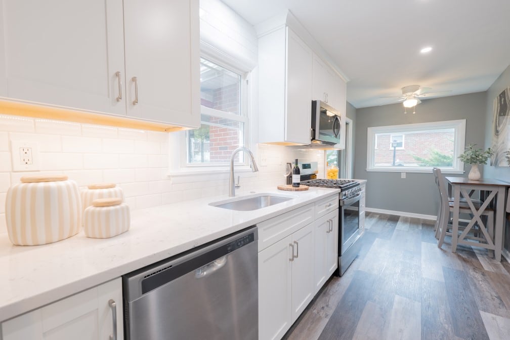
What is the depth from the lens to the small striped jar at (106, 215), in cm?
81.5
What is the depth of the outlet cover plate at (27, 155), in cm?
91.2
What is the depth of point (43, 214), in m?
0.739
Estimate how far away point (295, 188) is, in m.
2.093
